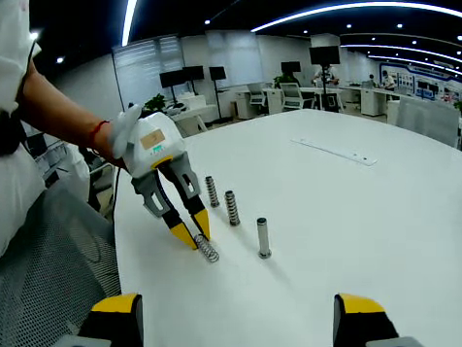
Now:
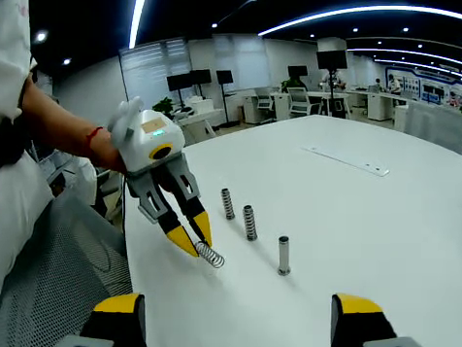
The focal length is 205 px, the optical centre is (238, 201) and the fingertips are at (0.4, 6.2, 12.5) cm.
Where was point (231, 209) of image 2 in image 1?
[215, 196]
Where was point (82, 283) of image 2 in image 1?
[73, 273]
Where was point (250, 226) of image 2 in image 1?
[233, 212]
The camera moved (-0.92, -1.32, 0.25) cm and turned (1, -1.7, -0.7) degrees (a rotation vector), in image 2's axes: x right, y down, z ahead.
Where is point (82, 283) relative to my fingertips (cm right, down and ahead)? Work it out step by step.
In image 1: (73, 273)
Lens distortion: too large to triangulate
Depth by eye ≈ 22.3 cm
Right of the camera ≈ -23.4 cm
Down from the camera ≈ 12.2 cm
From the fingertips = (right, down, depth) - fingertips = (-23.4, 12.2, 22.3) - (0.4, 6.2, 12.5) = (-23.8, 6.0, 9.8) cm
Between the fingers? no
